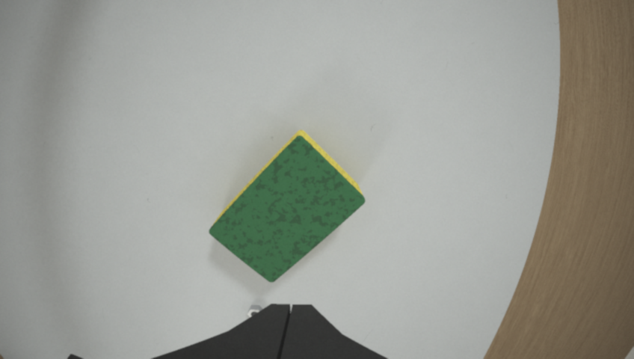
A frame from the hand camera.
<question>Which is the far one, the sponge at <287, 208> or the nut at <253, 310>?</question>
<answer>the nut</answer>
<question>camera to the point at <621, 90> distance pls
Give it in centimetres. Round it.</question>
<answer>roughly 87 cm</answer>
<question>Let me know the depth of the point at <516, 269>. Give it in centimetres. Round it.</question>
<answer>roughly 24 cm</answer>
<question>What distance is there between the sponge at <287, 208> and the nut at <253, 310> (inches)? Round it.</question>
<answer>roughly 5 in</answer>
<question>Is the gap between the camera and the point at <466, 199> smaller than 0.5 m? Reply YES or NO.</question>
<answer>YES</answer>
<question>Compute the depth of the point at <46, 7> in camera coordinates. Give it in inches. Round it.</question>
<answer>roughly 6 in</answer>
